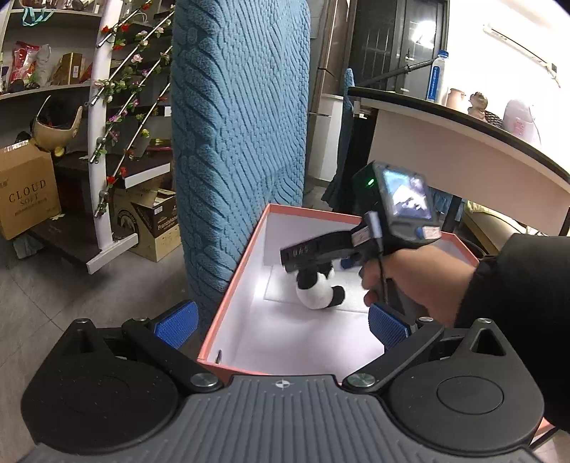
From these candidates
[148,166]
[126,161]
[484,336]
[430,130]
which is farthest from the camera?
[148,166]

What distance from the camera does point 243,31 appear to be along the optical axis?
18.9cm

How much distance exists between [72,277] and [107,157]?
55.0cm

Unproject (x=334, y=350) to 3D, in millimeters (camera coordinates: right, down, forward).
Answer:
(66, 140, 315)

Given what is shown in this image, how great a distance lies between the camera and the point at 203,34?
0.14 meters

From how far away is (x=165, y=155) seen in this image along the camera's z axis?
3.319ft

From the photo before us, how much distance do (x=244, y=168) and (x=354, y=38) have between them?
2.42m

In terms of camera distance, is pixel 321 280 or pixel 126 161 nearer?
pixel 321 280

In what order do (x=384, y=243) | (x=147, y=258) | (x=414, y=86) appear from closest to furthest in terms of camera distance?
(x=384, y=243), (x=147, y=258), (x=414, y=86)

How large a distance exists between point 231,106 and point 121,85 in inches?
25.25

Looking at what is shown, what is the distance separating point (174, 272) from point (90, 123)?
26.23 inches

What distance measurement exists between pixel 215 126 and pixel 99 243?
744 millimetres

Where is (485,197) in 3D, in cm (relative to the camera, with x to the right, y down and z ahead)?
(50.0, -10.4, 51.6)

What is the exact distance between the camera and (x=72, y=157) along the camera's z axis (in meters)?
0.84

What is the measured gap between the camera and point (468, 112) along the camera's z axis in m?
0.51

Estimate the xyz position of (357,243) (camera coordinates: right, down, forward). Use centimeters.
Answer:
(6.6, 0.3, 22.9)

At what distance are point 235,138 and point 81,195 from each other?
3.465ft

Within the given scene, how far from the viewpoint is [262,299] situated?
0.38 m

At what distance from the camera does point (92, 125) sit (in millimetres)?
532

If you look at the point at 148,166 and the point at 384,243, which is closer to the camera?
the point at 384,243

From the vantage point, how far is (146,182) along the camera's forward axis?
98.4cm

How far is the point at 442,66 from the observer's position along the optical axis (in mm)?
530
